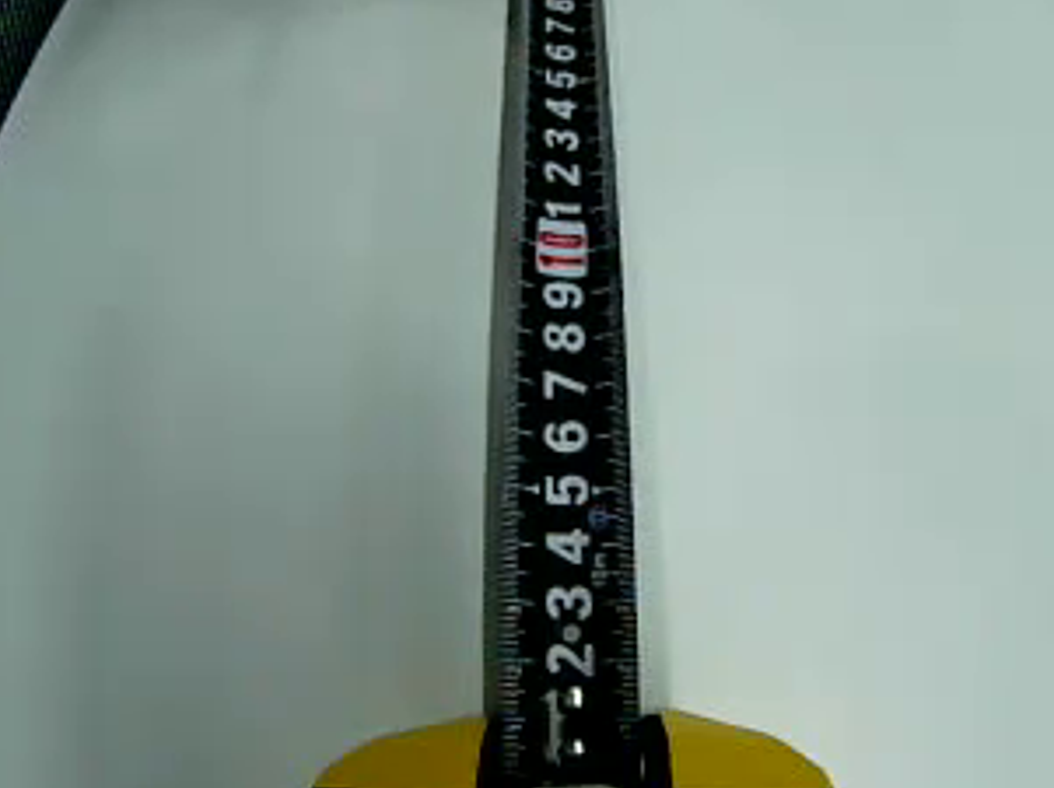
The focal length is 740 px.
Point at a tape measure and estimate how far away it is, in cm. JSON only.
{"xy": [562, 523], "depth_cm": 11.9}
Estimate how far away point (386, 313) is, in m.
0.16
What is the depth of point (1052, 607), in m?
0.13
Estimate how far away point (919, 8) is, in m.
0.19
